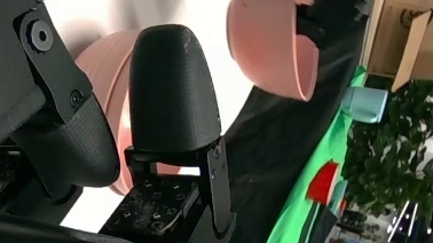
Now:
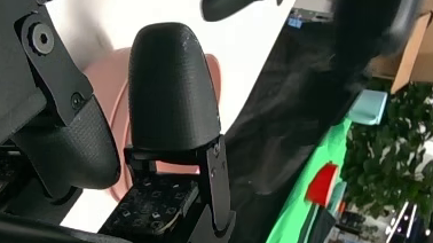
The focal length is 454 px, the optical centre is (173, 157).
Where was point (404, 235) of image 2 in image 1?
[406, 234]
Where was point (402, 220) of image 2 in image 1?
[403, 219]
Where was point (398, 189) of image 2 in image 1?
[399, 188]
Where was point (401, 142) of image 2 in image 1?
[402, 141]
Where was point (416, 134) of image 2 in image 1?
[417, 133]
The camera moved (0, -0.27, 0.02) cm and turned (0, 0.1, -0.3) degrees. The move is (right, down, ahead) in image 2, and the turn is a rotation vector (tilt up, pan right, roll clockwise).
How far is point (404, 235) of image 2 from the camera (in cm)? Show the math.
Match in image 1: (406, 234)
Lens distortion: small
Without the rotation = (406, 234) rotated by (0, -0.1, 0.3) degrees = (405, 235)
Shift in x = 405 − 404 = 1 px, too small to triangulate
Estimated depth ≈ 504.7 cm
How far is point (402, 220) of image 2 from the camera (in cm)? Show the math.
Match in image 1: (403, 219)
Lens distortion: small
Without the rotation = (403, 219) rotated by (0, -0.1, 0.3) degrees = (402, 220)
Shift in x = 402 − 402 = 0 px, too small to triangulate
Estimated depth ≈ 504.9 cm
